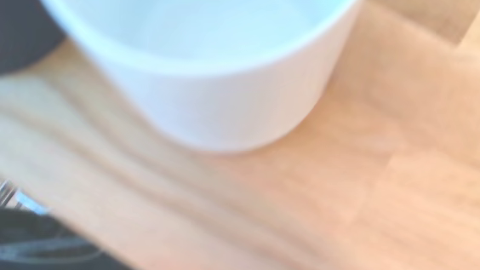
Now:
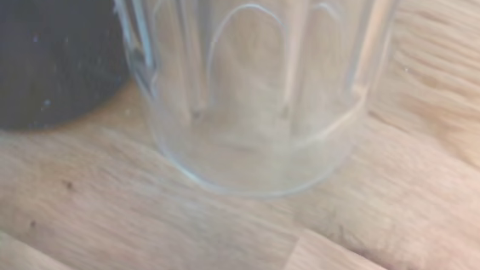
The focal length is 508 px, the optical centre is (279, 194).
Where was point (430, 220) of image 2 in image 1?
out of view
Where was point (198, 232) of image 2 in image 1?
out of view
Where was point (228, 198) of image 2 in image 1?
out of view
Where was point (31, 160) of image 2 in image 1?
out of view
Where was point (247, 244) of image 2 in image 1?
out of view
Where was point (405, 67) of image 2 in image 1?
out of view
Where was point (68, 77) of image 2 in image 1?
out of view
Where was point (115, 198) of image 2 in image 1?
out of view
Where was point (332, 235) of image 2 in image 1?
out of view
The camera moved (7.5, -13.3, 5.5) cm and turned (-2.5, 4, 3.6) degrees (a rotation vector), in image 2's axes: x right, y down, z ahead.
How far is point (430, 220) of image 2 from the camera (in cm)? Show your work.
In image 1: out of view, so can't triangulate
Depth by eye: about 19.2 cm
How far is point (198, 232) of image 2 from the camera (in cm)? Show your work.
In image 1: out of view, so can't triangulate
Depth by eye: about 18.6 cm
